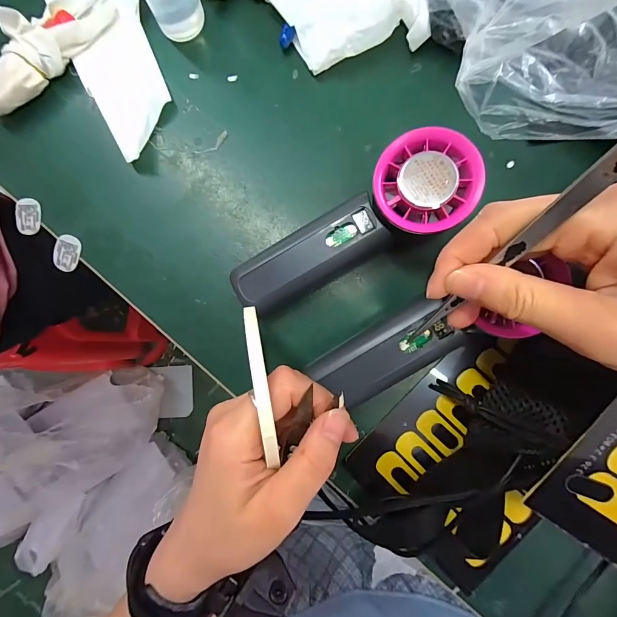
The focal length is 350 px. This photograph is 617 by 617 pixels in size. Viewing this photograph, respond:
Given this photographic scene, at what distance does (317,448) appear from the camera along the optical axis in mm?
162

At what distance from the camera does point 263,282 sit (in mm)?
215

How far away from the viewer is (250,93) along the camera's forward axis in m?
0.25

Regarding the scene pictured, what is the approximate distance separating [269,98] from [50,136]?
171 mm

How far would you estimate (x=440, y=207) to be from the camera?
19.5 centimetres

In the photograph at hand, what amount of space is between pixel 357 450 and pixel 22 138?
34.1cm

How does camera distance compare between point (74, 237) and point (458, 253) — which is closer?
point (458, 253)

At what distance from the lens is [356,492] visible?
24.3cm

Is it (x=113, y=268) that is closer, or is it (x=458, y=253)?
(x=458, y=253)

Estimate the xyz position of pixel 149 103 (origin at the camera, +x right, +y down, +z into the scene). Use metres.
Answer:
(-0.119, -0.152, 0.245)

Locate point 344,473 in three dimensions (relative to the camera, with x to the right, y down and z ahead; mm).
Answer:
(23, 112, 242)

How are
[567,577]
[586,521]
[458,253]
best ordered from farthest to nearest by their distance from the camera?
[567,577], [586,521], [458,253]

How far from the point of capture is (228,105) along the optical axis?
0.817 ft

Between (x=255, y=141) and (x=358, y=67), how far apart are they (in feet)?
0.30

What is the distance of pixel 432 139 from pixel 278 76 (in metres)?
0.13

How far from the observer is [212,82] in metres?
0.25

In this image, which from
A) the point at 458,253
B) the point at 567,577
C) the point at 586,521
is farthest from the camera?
the point at 567,577

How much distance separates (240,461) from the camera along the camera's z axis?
0.514ft

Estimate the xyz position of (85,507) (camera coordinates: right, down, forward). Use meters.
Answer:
(-0.517, 0.457, 0.780)

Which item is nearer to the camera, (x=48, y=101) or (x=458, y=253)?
(x=458, y=253)

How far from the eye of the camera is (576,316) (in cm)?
13.1

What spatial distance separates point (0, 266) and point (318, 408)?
16.36 inches

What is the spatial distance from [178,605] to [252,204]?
247 millimetres
